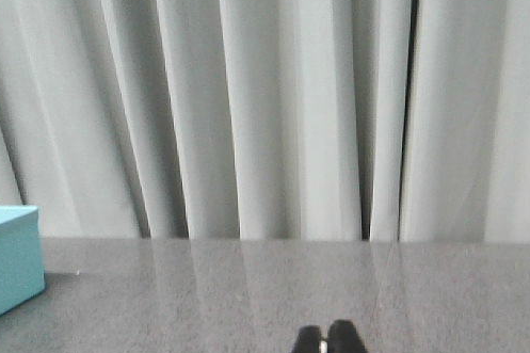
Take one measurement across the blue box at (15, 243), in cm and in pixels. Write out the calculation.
Real size ≈ 11.9 cm
Edges: (15, 206), (15, 305)
Size in the image = 305 − 206 = 99 px
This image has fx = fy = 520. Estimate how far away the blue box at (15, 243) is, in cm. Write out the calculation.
Distance = focal length × real size ÷ size in the image = 520 × 11.9 ÷ 99 = 62.5 cm
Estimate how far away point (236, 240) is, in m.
0.795
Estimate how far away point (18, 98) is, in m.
0.815
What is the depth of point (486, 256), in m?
0.671
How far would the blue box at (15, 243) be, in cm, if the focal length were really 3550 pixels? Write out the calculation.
Distance = focal length × real size ÷ size in the image = 3550 × 11.9 ÷ 99 = 426.7 cm
